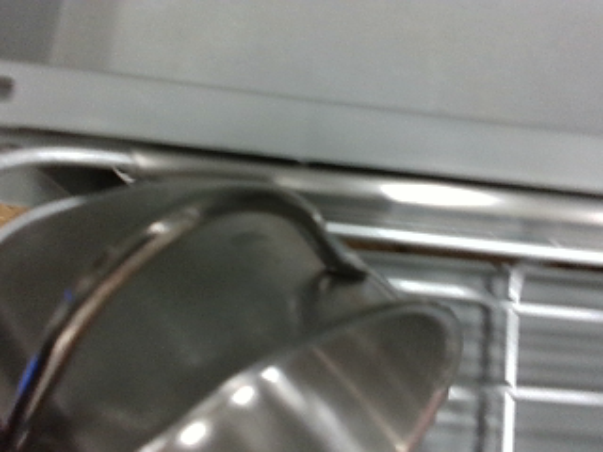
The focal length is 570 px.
<question>Report the depth value at pixel [472, 21]. Give it in cm.</question>
<answer>About 27.6 cm.</answer>
<question>What's the range from the camera to pixel [340, 232]? Give it in cm.</question>
<answer>About 17.6 cm.</answer>
<question>Give me the depth of pixel [191, 119]. Give it in cm.</question>
<answer>About 13.5 cm.</answer>
